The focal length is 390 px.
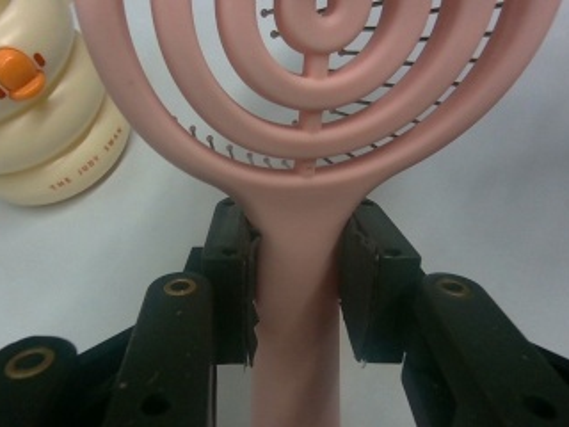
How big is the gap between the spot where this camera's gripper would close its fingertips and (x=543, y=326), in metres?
0.124

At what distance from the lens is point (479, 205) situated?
196 millimetres

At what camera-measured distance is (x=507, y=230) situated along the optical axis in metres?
0.189

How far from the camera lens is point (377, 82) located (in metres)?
0.070

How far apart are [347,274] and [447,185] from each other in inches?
5.47

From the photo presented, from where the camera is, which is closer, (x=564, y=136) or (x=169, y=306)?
(x=169, y=306)

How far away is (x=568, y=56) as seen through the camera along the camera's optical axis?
0.783ft

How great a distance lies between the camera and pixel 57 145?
0.190m

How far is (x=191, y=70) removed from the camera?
68 millimetres

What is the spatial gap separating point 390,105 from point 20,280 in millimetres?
219

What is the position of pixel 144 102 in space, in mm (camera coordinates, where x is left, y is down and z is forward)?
(26, -21, 69)

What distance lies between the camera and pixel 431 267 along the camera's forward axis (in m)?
0.183

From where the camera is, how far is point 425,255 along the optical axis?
18.6cm

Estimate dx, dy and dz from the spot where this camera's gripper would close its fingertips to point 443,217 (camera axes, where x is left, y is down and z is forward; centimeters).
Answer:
(-7.5, -0.4, 8.2)

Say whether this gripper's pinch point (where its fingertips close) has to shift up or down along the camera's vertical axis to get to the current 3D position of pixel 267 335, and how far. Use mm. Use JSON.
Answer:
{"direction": "down", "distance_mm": 22}

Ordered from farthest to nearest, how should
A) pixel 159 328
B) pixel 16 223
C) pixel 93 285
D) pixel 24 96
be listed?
pixel 16 223 > pixel 93 285 > pixel 24 96 > pixel 159 328

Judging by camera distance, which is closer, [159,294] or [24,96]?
[159,294]

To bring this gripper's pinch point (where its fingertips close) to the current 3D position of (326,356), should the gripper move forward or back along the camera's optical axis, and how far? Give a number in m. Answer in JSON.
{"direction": "back", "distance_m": 0.020}

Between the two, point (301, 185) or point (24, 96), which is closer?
point (301, 185)

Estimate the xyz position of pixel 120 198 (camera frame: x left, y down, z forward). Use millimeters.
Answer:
(98, -9, 223)

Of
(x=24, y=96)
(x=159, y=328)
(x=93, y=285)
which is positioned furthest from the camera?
(x=93, y=285)

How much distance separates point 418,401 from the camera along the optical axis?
2.77 inches

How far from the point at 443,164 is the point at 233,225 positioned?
0.159 m

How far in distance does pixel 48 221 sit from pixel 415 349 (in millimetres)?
223

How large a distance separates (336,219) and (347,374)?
10.4 centimetres

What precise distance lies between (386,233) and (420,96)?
1.12 inches

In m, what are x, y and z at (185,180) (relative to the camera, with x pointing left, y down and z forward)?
(0.058, -0.019, 0.224)
